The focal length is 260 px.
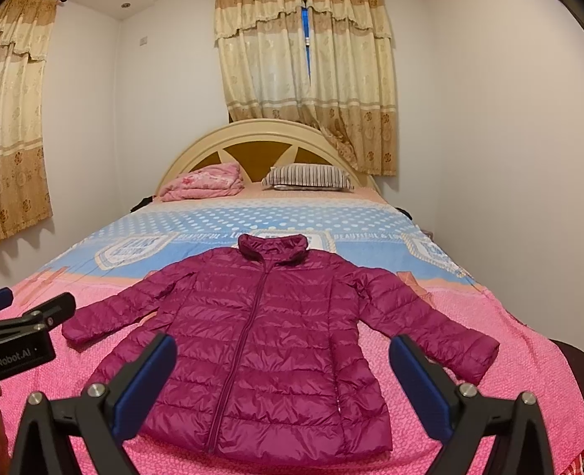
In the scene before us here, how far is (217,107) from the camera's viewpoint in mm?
1935

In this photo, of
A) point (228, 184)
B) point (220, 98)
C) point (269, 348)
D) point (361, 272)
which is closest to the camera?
point (269, 348)

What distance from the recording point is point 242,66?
177.7 cm

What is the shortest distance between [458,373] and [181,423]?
0.415 m

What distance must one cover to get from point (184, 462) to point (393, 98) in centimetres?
234.9

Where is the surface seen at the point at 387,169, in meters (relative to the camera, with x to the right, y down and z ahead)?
(0.799, -0.580, 1.987)

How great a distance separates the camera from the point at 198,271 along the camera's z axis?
2.002 feet

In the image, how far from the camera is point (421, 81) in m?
1.719

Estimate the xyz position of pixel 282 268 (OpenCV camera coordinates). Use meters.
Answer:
(-0.024, 0.080, 0.646)

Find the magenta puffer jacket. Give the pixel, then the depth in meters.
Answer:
(271,344), 0.386 meters

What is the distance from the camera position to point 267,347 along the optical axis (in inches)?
14.89

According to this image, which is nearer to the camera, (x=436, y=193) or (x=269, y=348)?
(x=269, y=348)

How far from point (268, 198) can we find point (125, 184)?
1699mm

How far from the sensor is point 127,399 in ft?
0.198

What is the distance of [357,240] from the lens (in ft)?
2.886

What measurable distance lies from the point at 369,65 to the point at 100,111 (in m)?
2.430

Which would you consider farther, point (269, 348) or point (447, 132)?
point (447, 132)

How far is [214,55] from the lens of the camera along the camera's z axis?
176.7cm
